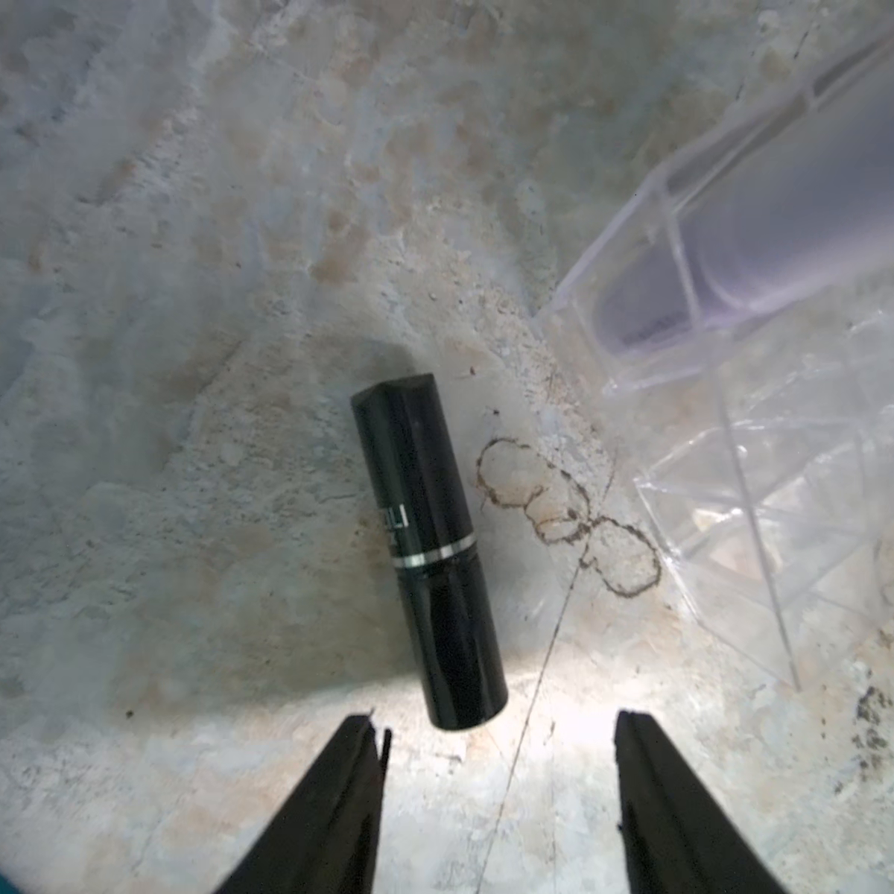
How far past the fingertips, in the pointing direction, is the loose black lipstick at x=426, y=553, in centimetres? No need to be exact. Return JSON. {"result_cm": 3}
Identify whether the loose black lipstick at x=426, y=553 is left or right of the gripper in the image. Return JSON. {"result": "left"}
